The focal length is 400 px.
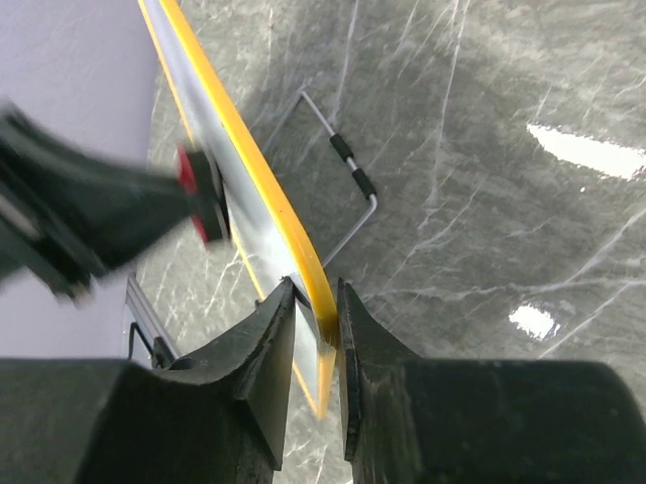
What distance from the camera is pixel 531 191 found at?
235 millimetres

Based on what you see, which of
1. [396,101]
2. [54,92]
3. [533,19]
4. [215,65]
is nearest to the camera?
[533,19]

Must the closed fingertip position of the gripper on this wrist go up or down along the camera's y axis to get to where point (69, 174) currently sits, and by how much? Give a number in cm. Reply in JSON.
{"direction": "up", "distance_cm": 5.4}

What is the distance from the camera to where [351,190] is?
1.127ft

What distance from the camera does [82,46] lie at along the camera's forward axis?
0.620 metres

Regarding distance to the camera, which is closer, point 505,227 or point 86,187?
point 86,187

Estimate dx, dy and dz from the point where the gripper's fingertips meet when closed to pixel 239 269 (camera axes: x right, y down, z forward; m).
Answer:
(-0.108, 0.018, 0.344)

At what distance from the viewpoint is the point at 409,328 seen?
1.005ft

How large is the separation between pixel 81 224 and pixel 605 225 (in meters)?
0.290

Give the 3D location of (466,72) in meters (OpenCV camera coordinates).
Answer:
(0.090, -0.111, 0.261)

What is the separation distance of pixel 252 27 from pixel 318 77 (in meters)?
0.140

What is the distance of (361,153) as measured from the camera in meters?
0.333

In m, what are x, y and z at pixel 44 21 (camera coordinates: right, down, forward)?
(-0.424, -0.324, 0.582)

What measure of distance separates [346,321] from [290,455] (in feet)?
0.113

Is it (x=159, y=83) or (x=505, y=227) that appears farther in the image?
(x=159, y=83)

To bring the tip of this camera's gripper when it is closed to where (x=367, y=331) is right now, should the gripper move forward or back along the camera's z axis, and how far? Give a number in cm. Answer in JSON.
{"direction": "back", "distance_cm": 5.5}

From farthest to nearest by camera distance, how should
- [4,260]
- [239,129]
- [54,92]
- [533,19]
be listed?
[54,92], [533,19], [4,260], [239,129]

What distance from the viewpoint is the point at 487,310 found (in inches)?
10.19

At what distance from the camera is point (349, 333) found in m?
0.095

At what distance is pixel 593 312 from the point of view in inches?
8.43

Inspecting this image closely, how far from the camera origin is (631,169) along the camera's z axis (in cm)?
19.9

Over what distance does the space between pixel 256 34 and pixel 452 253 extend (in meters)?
0.335

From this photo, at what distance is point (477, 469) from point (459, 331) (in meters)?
0.262

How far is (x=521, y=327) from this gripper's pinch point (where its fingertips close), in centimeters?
15.8

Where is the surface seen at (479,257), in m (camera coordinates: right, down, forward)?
(0.098, 0.012, 0.261)

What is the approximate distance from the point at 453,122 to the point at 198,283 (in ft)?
1.476
